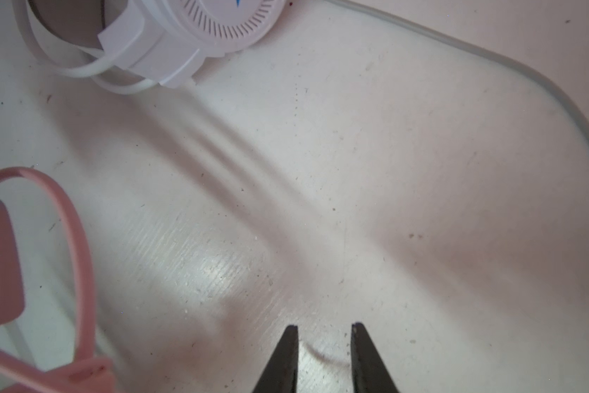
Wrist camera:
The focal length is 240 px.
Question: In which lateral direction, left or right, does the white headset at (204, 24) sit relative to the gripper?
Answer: left

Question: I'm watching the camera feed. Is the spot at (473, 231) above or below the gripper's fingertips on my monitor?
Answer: above

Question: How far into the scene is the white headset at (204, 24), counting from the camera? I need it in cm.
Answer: around 14 cm

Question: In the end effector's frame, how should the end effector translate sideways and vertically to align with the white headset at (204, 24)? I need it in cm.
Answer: left 7 cm, up 11 cm

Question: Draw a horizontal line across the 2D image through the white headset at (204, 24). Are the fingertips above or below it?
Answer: below

